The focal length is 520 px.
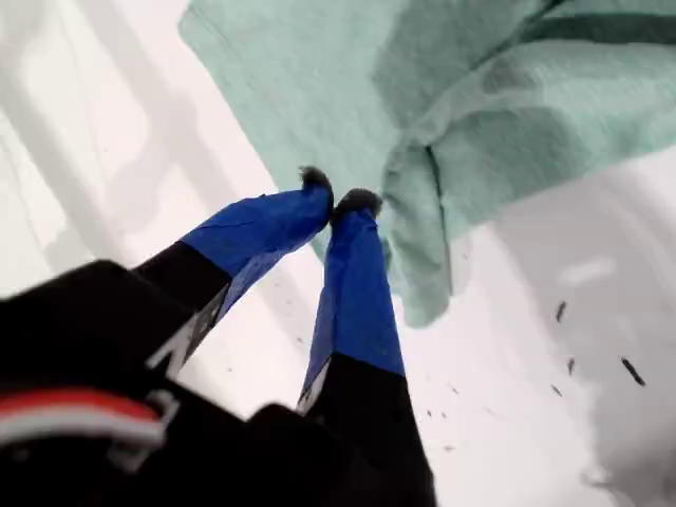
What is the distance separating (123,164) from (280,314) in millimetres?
150

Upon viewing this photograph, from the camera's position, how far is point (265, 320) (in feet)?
1.181

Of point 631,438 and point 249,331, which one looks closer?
point 631,438

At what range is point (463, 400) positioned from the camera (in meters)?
0.304

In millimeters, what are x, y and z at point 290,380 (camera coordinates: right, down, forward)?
(-32, 92, 373)

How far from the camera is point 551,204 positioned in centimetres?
23.4

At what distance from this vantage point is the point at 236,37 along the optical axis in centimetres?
27.8

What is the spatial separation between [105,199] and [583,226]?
31.9cm

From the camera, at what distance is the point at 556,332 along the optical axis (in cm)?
25.9

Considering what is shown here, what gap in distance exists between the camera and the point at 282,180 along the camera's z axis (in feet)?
0.980

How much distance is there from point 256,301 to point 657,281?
23.5 centimetres

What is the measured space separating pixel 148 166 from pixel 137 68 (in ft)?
0.204

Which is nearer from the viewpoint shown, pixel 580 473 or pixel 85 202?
pixel 580 473

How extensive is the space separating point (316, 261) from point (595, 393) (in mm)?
165

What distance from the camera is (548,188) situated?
23.0 centimetres

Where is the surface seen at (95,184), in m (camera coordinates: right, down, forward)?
(-0.175, -0.051, 0.382)

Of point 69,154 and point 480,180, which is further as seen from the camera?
point 69,154

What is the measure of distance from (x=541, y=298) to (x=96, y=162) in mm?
308

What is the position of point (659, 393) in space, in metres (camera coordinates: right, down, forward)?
(0.154, 0.066, 0.248)

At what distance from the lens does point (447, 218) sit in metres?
0.257

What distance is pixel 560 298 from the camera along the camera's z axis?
0.250m
